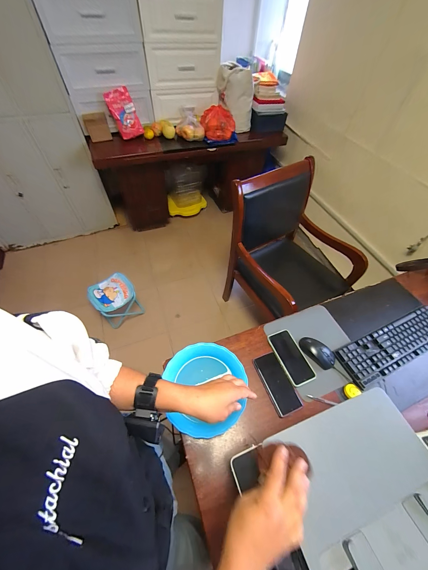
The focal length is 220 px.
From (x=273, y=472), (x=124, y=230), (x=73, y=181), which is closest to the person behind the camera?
(x=273, y=472)

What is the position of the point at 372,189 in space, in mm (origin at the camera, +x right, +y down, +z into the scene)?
(1158, -698, 1617)

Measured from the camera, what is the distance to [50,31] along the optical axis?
1.131m

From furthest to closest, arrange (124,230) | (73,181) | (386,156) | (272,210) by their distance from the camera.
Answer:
(124,230) > (73,181) > (386,156) > (272,210)

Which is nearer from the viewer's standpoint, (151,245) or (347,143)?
(347,143)

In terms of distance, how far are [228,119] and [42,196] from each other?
4.676 feet

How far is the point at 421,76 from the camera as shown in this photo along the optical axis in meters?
1.110

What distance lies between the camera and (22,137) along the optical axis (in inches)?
53.43

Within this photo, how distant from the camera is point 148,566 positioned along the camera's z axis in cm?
19.9

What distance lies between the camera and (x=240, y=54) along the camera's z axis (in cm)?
185.8

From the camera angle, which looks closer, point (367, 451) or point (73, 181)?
point (367, 451)

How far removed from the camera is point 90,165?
1599mm

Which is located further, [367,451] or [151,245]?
[151,245]

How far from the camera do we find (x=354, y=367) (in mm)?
660

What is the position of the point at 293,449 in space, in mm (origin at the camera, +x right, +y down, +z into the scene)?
(136, 281, 378)

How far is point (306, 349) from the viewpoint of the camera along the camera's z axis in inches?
27.56

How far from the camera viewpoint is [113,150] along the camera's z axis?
152.4 centimetres

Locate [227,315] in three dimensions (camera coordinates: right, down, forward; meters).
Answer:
(0.104, 0.233, 1.690)

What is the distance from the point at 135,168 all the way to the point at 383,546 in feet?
6.507

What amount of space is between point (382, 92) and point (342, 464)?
1754 millimetres

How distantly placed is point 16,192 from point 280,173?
1772mm

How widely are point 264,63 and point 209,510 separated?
2279mm

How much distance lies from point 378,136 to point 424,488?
170.8cm
